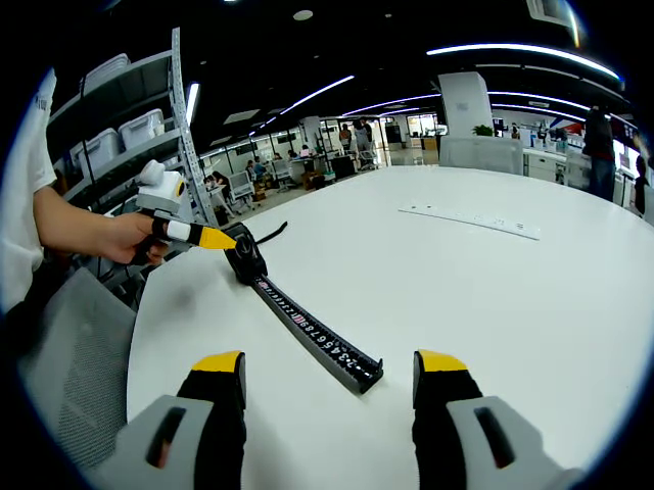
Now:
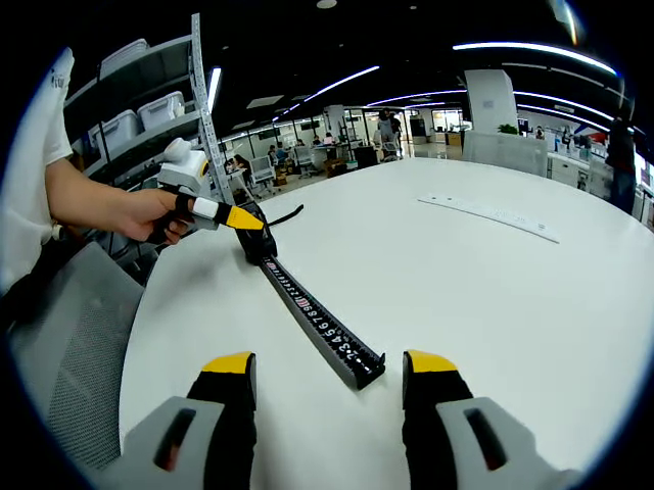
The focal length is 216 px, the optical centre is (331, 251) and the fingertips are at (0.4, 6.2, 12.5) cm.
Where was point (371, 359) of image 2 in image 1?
[369, 365]
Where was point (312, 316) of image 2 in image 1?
[309, 331]
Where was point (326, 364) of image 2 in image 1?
[327, 374]
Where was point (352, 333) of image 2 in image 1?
[349, 343]
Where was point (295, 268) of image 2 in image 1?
[287, 286]
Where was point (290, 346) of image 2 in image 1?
[291, 360]
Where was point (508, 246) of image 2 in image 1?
[490, 249]
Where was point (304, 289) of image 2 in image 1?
[298, 306]
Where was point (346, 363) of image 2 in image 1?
[348, 371]
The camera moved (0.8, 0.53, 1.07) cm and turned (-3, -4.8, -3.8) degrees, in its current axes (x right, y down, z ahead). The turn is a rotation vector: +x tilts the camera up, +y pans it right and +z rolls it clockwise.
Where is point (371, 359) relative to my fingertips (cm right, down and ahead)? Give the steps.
Match in image 1: (369, 365)
Lens distortion: too large to triangulate
Estimated depth ≈ 13.1 cm
Right of the camera ≈ 2.7 cm
Down from the camera ≈ 7.3 cm
Offset = (right, down, depth) - fingertips = (2.7, 7.3, 13.1) - (0.4, 6.2, 12.5) = (2.3, 1.1, 0.6) cm
If I closed now, would that point be between the fingertips? maybe
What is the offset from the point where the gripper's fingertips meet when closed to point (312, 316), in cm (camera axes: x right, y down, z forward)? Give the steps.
Match in image 1: (309, 331)
Lens distortion: too large to triangulate
Estimated depth ≈ 18.2 cm
Right of the camera ≈ -1.7 cm
Down from the camera ≈ 5.7 cm
Offset = (right, down, depth) - fingertips = (-1.7, 5.7, 18.2) - (0.4, 6.2, 12.5) = (-2.1, -0.5, 5.7) cm
If I closed now, would that point be between the fingertips? no
